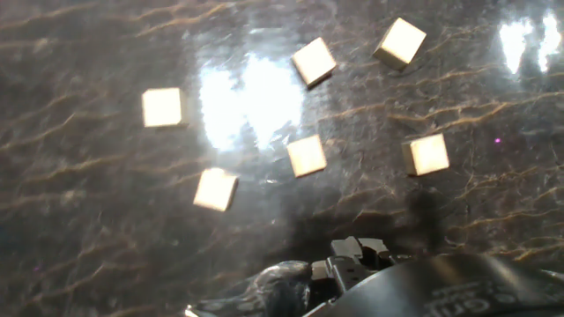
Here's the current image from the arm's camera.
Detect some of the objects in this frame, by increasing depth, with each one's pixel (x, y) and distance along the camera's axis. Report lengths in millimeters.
wooden cube: [216, 187], 359 mm
wooden cube: [166, 106], 361 mm
wooden cube: [315, 62], 365 mm
wooden cube: [398, 47], 365 mm
wooden cube: [307, 156], 365 mm
wooden cube: [422, 156], 366 mm

